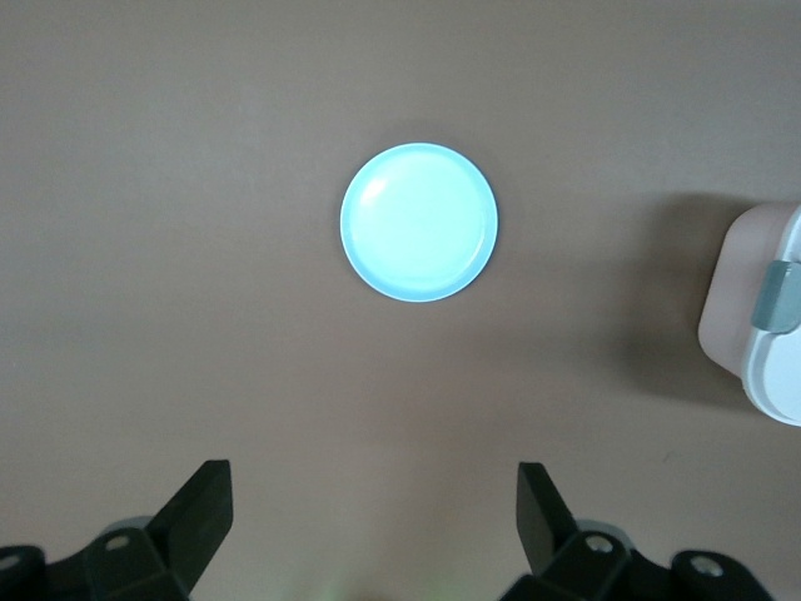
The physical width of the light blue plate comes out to 18.6 centimetres.
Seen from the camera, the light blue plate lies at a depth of 58.6 centimetres.
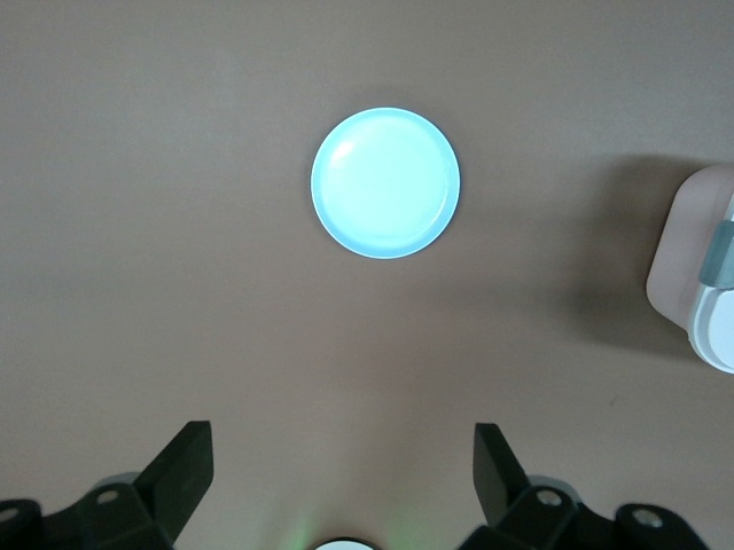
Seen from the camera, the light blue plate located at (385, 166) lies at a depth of 56.2 centimetres.
